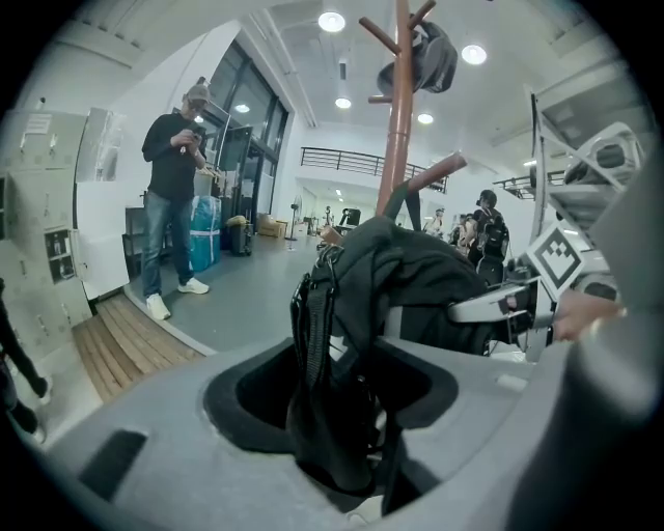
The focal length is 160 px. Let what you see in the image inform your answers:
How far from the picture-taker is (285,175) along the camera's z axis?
488.7cm

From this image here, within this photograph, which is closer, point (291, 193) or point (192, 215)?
point (192, 215)

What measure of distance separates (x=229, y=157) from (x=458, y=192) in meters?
6.640

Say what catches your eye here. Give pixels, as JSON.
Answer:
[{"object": "black webbing strap", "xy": [310, 353]}]

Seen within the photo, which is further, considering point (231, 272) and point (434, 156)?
point (434, 156)

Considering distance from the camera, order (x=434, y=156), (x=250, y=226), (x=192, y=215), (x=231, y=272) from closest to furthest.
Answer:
(x=192, y=215) < (x=231, y=272) < (x=250, y=226) < (x=434, y=156)

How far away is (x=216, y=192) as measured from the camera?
2.659 meters

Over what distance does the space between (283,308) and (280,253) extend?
189.6 centimetres

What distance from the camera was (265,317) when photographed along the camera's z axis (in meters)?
1.173

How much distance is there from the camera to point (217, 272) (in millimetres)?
1694

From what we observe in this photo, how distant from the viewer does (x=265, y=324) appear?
1101 mm

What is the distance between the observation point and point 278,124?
4093mm

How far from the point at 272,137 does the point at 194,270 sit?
15.815 ft

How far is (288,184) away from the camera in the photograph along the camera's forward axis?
5.189m

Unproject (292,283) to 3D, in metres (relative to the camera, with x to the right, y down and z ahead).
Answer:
(-0.490, 0.256, 1.894)

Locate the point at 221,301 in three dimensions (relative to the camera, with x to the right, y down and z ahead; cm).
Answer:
(-97.5, 34.0, 120.5)

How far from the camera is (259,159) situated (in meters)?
3.819

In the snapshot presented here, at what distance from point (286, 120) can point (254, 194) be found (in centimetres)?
300.2
